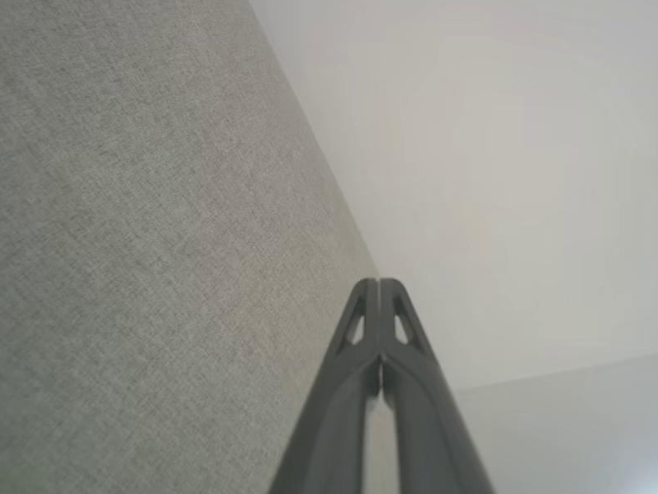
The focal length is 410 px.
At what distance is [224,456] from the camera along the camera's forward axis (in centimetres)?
21.3

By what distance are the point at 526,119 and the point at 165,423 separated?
1.730 ft

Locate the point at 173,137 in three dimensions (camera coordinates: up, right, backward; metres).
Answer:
(0.061, -0.086, -0.234)

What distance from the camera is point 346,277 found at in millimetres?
381

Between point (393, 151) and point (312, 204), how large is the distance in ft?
0.917

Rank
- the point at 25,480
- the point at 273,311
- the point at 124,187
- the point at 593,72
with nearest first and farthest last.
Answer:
the point at 25,480 → the point at 124,187 → the point at 273,311 → the point at 593,72

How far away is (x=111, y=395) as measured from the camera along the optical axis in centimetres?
17.5

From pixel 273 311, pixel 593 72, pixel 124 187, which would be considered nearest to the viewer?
pixel 124 187

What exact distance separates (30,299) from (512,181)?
552 millimetres

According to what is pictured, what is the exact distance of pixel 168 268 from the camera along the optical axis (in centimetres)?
20.9

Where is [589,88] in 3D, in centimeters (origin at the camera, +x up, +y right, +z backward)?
(19.9, 32.6, -46.0)

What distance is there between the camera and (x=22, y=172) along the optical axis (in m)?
0.163

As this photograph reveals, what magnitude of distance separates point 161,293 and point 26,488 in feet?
0.276

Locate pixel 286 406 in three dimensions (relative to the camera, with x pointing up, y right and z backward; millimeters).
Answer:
(-97, -25, -257)

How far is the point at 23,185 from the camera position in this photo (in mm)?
163

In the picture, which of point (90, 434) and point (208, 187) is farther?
point (208, 187)

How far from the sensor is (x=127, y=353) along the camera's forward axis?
0.603 feet

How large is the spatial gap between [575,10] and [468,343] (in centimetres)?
56.6

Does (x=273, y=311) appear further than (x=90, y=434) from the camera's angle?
Yes

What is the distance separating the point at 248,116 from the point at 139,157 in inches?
4.66

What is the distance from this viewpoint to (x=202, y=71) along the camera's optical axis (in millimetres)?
277

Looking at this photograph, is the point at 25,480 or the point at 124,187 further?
the point at 124,187

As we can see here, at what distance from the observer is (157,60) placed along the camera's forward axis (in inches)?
9.47
